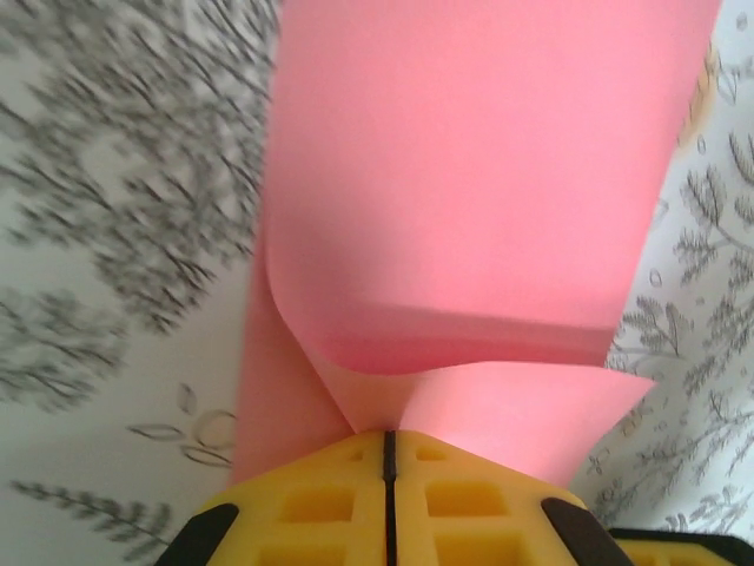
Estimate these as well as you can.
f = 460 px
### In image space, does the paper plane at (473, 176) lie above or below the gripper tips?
above

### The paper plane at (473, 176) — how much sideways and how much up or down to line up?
0.6 inches right, 2.1 inches up

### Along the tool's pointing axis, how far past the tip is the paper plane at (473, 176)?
0.7 inches

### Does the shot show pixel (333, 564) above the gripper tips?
no

